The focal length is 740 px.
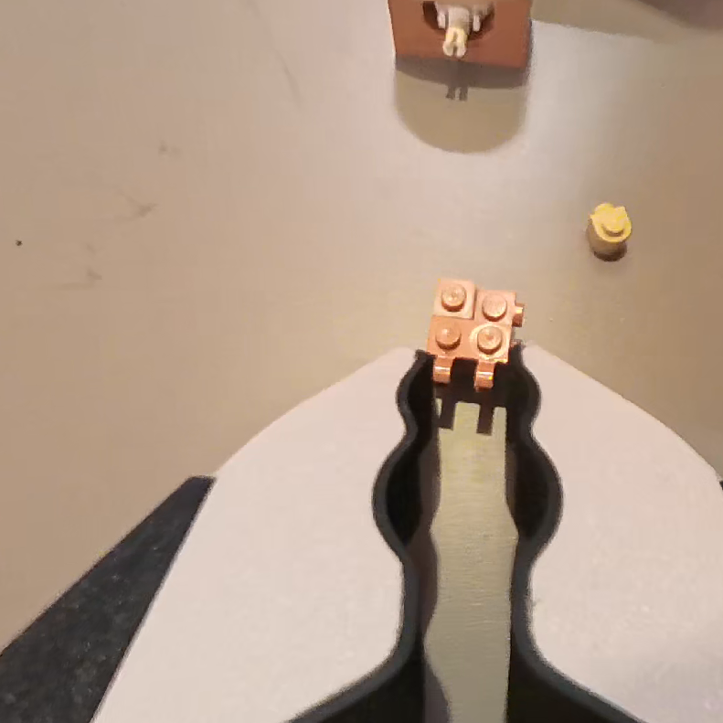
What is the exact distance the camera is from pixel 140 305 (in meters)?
0.171

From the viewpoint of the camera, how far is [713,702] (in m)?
0.061

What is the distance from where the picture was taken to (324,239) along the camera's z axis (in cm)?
17.2

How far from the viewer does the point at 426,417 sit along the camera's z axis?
0.124 meters

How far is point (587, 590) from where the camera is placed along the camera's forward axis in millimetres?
74

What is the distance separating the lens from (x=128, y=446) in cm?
16.0

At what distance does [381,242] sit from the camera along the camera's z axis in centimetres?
17.0
